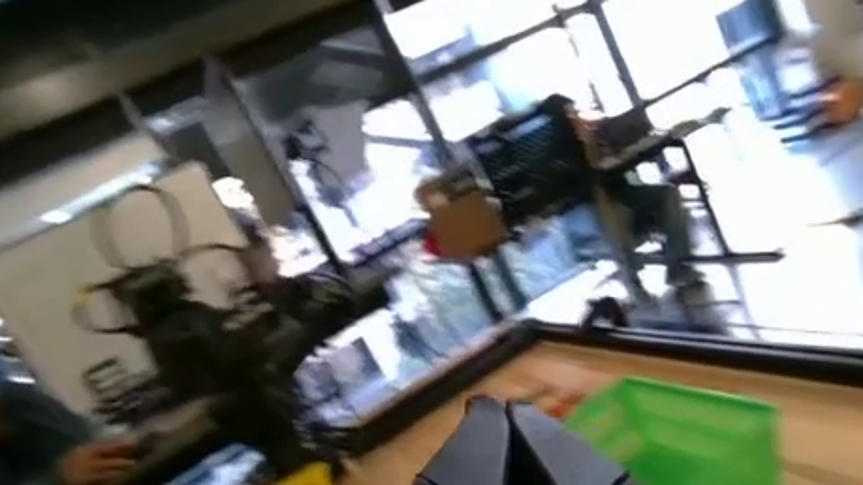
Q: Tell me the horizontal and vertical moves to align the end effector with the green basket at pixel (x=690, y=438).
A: Slide 15.7 cm to the right and 17.6 cm down.
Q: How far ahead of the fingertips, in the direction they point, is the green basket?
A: About 28.0 cm, forward only.
